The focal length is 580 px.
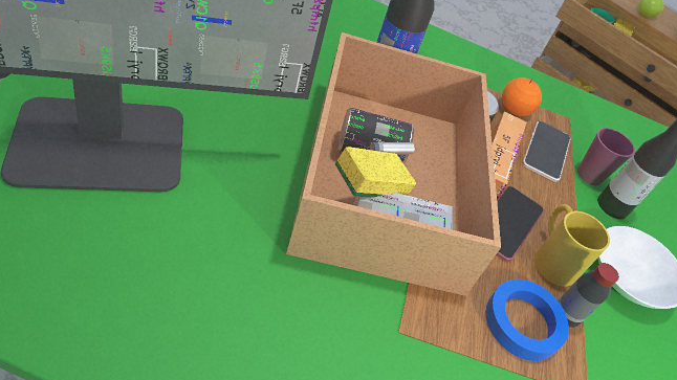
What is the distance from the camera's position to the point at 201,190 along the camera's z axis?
837 millimetres

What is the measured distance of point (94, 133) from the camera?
83.7 cm

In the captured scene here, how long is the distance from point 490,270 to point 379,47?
410 millimetres

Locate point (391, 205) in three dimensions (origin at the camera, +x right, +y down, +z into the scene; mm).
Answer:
(73, 21, 785)

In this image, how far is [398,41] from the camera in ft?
3.20

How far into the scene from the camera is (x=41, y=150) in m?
0.81

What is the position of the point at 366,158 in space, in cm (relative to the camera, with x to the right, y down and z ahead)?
(3.9, -4.3, 78.6)

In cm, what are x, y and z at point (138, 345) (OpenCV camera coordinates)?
(-22.3, 17.5, 67.4)

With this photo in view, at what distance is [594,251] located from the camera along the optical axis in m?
0.80

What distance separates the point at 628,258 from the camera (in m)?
0.93

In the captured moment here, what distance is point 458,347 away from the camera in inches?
29.87

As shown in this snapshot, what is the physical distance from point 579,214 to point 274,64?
49.7 centimetres

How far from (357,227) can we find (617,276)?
35.4 centimetres

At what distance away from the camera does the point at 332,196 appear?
0.88m

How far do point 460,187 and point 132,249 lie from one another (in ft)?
1.65

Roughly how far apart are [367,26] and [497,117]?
34.4cm

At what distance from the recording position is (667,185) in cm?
109.7
